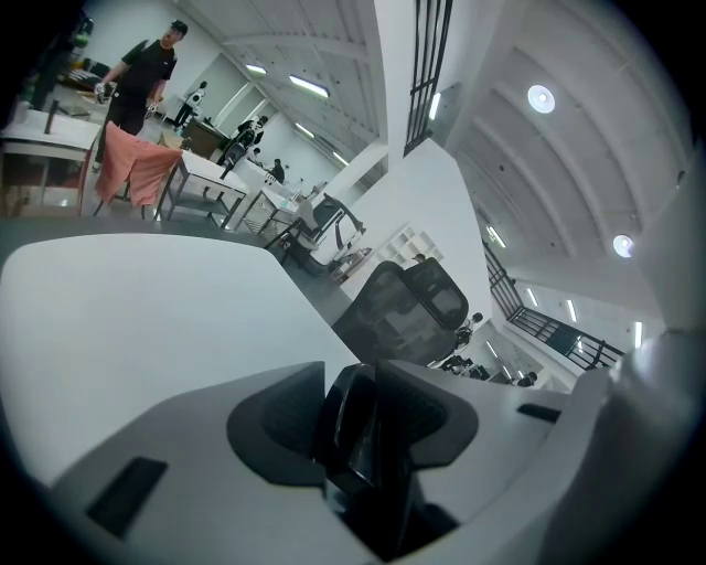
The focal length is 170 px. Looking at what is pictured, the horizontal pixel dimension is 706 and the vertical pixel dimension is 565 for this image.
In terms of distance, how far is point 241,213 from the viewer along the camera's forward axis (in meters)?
2.29

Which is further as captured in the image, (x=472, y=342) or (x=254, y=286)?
(x=472, y=342)

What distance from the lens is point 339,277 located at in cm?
313.0

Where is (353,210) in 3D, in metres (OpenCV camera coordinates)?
(0.065, -1.475, 3.510)

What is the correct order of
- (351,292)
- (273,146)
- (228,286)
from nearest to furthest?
1. (228,286)
2. (351,292)
3. (273,146)

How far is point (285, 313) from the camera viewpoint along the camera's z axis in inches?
14.72

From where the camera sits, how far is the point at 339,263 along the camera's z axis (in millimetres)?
3153

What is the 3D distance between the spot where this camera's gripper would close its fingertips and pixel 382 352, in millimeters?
667

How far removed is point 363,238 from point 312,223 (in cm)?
153.2

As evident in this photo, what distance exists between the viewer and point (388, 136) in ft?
7.12

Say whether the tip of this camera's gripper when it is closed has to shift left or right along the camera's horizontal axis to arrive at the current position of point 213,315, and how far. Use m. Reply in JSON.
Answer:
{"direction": "left", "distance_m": 0.242}

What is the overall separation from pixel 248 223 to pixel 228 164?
1178 millimetres

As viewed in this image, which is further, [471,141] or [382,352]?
[471,141]

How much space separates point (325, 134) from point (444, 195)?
14.648 feet

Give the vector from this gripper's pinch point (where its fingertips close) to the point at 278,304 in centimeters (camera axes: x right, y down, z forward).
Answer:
(-18.0, 1.0, 27.0)

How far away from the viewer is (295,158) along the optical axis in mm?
5516

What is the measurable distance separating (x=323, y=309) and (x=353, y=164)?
95.27 inches

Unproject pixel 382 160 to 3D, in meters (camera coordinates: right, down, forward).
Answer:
(0.659, -2.440, 3.045)

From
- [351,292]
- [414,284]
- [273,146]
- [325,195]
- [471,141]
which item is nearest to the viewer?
[414,284]

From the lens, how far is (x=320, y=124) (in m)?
4.13

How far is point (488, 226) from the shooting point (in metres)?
6.10

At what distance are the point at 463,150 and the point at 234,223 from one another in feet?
23.86

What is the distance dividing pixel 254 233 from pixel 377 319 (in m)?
2.24

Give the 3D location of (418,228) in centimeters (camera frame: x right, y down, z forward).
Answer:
(140.3, -100.4, 324.3)

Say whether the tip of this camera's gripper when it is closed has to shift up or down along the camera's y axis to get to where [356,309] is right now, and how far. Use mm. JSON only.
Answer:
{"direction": "down", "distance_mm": 81}

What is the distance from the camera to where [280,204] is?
205.0 cm

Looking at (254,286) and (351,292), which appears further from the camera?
(351,292)
